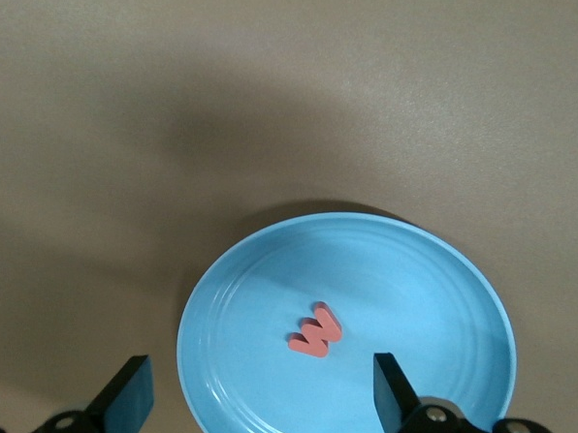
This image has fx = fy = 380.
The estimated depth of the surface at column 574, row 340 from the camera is 22.4 cm.
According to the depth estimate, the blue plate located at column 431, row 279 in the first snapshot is 21.5 cm from the camera.
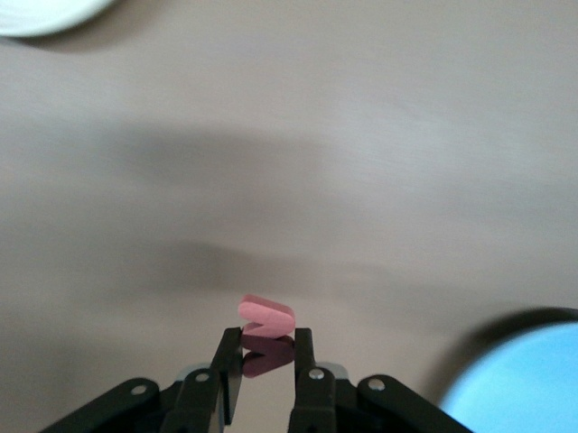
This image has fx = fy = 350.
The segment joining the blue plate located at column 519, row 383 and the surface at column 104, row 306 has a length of 31.8 cm.
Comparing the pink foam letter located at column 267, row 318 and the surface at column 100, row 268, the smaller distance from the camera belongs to the pink foam letter located at column 267, row 318.
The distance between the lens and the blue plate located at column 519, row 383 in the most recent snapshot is 26.0 cm.
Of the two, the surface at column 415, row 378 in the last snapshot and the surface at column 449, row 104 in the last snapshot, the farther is the surface at column 415, row 378 in the last snapshot.
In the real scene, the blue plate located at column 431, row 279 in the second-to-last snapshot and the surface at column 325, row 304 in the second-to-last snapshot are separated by 6.4 cm, point to point.
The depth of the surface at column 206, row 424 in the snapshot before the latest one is 23.6 cm.
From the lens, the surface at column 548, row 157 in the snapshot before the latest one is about 20.0 cm away.
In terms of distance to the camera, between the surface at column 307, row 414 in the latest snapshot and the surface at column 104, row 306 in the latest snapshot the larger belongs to the surface at column 104, row 306 in the latest snapshot.
